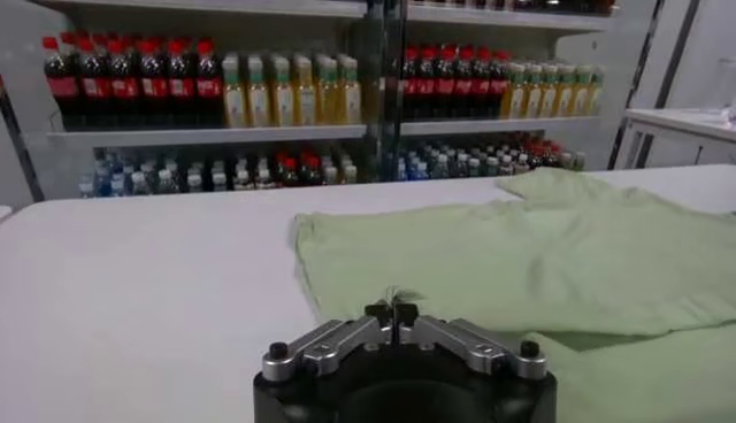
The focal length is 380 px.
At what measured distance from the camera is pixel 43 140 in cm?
101.3

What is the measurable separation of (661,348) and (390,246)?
0.796ft

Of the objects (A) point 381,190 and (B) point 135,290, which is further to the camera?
(A) point 381,190

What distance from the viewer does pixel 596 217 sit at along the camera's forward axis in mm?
493

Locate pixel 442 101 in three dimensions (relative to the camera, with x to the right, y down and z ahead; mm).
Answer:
(260, -407, 1332)

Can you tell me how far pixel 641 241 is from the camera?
0.442 meters

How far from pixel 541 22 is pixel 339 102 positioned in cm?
74.1

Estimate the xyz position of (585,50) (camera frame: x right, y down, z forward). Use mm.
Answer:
(896, -689, 1547)

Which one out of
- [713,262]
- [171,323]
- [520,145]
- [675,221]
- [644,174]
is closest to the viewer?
[171,323]

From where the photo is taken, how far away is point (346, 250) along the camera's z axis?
39.8cm

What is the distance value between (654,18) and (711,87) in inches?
67.98

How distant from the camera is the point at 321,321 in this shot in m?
0.300

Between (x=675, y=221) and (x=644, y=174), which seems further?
(x=644, y=174)

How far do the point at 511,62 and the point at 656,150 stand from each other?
1.704 m

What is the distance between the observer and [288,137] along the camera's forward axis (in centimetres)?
119.5

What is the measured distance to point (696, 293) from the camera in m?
0.348

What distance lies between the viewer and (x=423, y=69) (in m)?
1.267

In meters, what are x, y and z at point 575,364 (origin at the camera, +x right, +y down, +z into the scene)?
(0.145, 0.103, 0.263)

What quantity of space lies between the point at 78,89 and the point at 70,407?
1.094 meters

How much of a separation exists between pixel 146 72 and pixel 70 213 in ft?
2.493

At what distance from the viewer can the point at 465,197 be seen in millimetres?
546

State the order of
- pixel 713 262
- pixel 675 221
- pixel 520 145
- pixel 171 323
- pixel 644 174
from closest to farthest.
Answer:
pixel 171 323, pixel 713 262, pixel 675 221, pixel 644 174, pixel 520 145

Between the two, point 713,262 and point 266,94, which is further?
point 266,94
